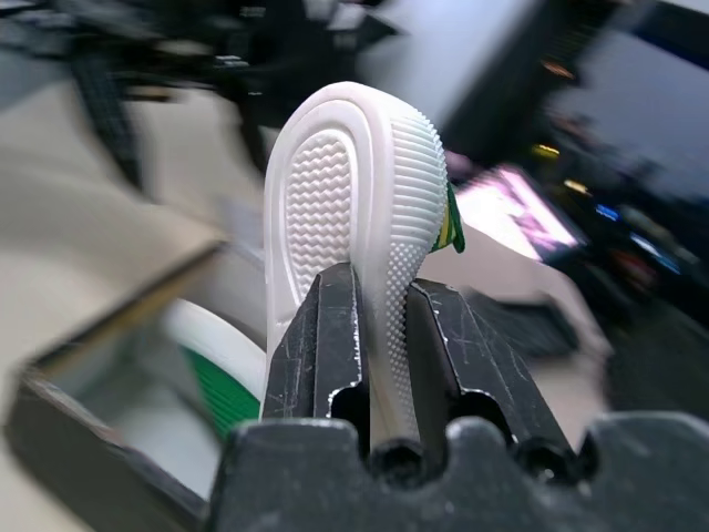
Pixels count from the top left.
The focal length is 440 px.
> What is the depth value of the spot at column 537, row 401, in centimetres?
It's 6.2 cm away.
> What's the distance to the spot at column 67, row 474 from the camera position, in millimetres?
It's about 174 mm away.
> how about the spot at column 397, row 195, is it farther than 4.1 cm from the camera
yes
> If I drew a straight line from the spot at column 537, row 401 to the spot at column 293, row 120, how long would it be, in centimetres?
About 9.0 cm.
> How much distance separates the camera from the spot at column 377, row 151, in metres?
Its depth is about 0.092 m.
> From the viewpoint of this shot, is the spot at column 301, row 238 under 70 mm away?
no
